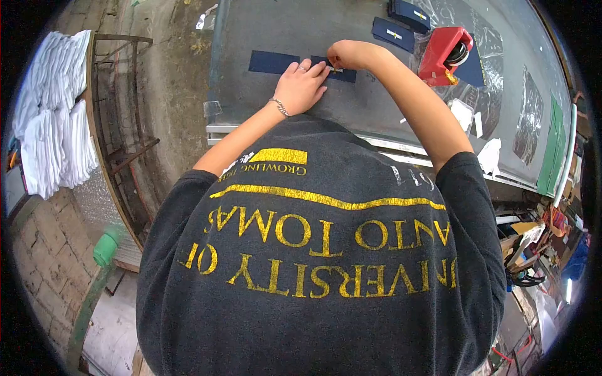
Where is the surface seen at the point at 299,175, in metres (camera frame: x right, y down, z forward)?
(-0.003, -0.009, 0.176)

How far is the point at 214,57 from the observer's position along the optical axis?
34.3 cm

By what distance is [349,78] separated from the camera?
38.9cm

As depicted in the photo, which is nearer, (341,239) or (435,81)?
(341,239)

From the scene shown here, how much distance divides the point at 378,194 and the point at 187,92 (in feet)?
4.420

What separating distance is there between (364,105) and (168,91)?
4.280ft

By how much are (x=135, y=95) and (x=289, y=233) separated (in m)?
1.416

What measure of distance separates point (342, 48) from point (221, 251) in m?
0.362

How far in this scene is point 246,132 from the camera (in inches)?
12.19

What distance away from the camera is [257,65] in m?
0.367

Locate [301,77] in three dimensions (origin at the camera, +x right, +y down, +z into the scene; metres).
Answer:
(-0.001, -0.207, 0.329)

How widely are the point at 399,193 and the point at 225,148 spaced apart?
0.263 meters

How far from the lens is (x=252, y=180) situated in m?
0.174

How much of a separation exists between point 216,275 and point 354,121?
43.5 cm

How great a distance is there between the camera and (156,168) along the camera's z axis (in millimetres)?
1250

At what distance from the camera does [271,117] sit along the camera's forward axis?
319 millimetres

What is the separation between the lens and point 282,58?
14.39 inches

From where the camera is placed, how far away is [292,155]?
190mm

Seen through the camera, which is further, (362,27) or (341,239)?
(362,27)

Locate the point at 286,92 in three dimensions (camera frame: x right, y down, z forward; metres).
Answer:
(-0.029, -0.175, 0.335)
